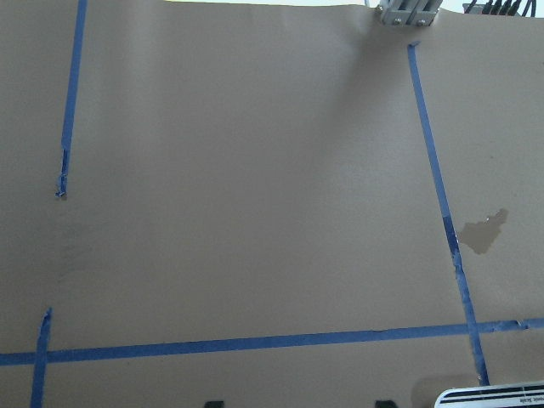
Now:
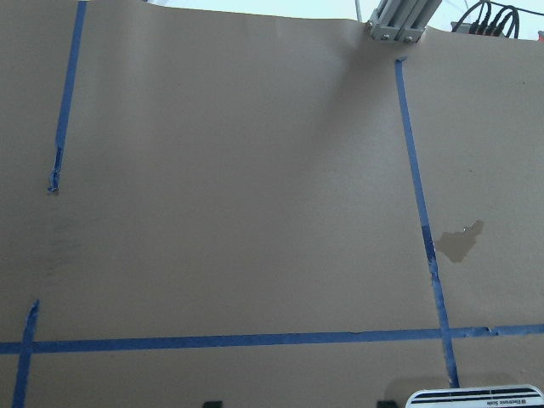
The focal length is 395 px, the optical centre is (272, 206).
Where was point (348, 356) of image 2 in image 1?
[371, 356]
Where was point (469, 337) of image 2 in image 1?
[497, 331]
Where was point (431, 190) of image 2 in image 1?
[451, 180]
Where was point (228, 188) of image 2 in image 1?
[239, 185]
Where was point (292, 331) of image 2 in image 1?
[312, 331]
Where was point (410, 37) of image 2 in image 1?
[422, 21]
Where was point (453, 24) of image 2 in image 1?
[465, 5]
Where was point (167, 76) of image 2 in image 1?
[173, 73]
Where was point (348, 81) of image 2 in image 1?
[360, 69]
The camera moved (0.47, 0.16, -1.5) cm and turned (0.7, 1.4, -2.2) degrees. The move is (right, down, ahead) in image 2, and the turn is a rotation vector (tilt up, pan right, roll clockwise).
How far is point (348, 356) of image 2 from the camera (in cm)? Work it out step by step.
Match in image 1: (371, 356)
Lens distortion: small
Corrected for the turn = (371, 356) rotated by (-0.7, -1.4, 2.2) degrees = (355, 364)
Parallax in y = 364 - 356 = 8 px, too small to triangulate
Depth ~ 38.6 cm
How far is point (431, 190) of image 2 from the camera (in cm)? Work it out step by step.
Match in image 1: (451, 180)
Lens distortion: small
Corrected for the turn = (451, 180) rotated by (-0.7, -1.4, 2.2) degrees = (440, 192)
Parallax in x = 440 - 431 = 9 px, too small to triangulate
Depth ~ 46.3 cm
